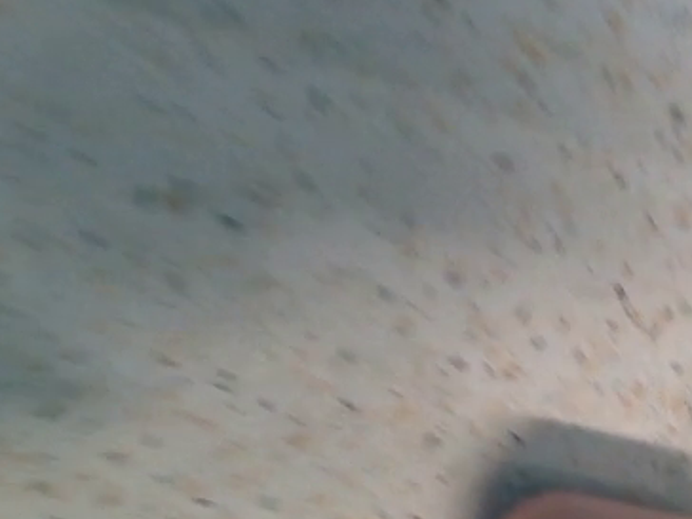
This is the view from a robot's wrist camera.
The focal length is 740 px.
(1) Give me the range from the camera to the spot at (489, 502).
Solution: 14.0 centimetres
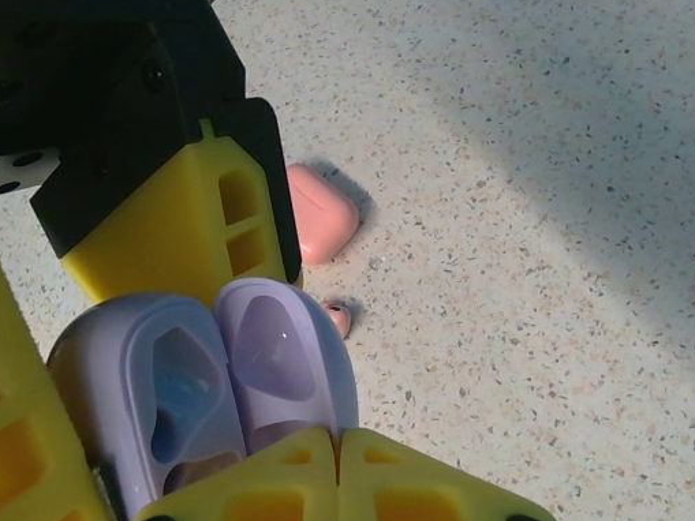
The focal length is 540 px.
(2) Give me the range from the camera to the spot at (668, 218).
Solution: 25.6 centimetres
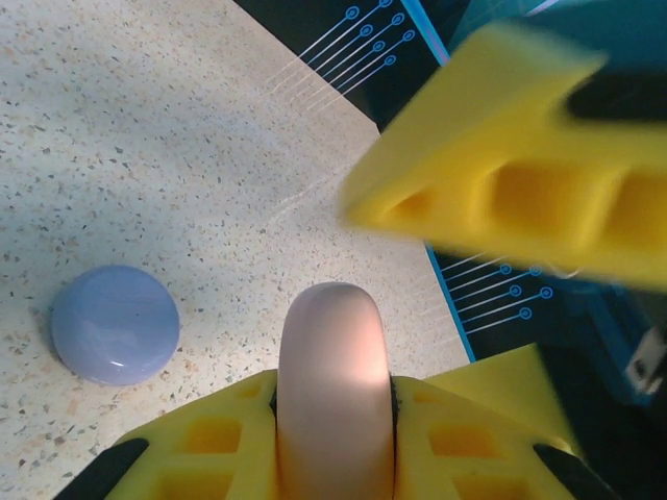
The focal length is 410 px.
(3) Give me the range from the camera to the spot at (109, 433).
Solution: 15.3 centimetres
